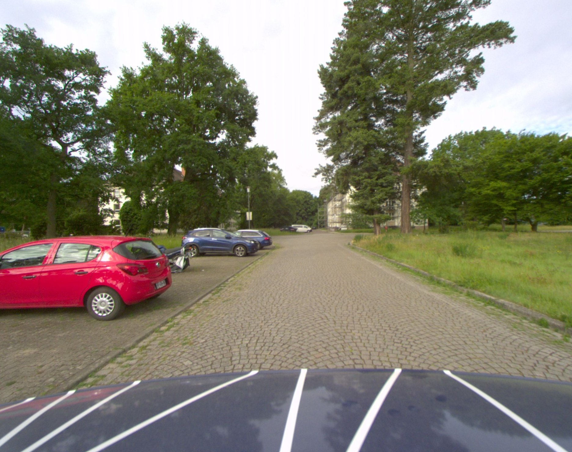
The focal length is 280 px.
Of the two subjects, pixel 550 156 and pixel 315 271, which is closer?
pixel 315 271

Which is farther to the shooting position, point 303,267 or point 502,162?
point 502,162

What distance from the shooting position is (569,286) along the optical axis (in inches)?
237

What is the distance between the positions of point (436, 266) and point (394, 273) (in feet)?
4.91

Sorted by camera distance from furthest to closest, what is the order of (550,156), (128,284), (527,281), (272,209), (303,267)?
(272,209)
(550,156)
(303,267)
(527,281)
(128,284)

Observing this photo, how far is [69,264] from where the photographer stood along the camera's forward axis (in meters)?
5.44

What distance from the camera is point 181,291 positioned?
7848 mm

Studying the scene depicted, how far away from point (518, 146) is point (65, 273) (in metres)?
40.2

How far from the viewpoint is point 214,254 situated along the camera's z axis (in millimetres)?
15380

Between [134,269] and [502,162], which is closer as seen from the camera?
[134,269]

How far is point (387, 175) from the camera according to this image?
26.1 m

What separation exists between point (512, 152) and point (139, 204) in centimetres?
4610

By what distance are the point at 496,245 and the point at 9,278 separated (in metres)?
18.5

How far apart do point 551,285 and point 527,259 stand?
496cm

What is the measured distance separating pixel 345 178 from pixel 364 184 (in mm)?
2054

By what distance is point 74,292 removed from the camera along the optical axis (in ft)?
16.4

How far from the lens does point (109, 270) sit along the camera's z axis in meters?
5.11

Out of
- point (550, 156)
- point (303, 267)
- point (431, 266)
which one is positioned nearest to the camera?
point (431, 266)

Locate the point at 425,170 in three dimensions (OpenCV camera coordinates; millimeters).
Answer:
(11813, -4670, 22645)

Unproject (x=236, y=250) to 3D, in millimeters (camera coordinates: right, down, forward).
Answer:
(-2599, 1321, 15267)

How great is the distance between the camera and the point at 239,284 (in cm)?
867

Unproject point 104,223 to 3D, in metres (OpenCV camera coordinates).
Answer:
(-20.68, -0.22, 33.62)

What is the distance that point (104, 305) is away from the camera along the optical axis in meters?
4.99
